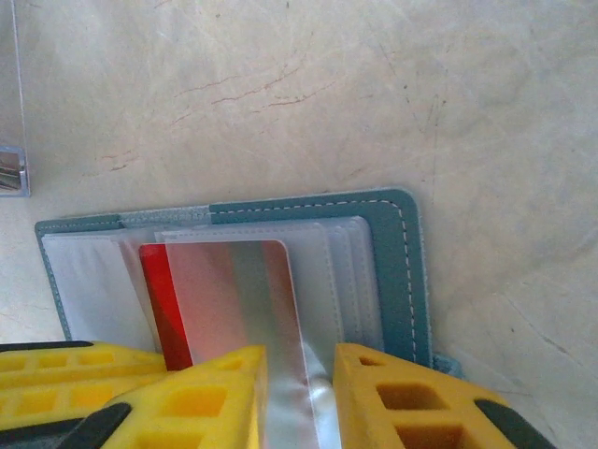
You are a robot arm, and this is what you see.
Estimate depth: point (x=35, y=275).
179 mm

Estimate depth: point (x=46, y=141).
148 mm

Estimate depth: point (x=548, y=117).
68 mm

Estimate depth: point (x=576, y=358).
75 mm

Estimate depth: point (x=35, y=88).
143 mm

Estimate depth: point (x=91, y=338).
155 mm

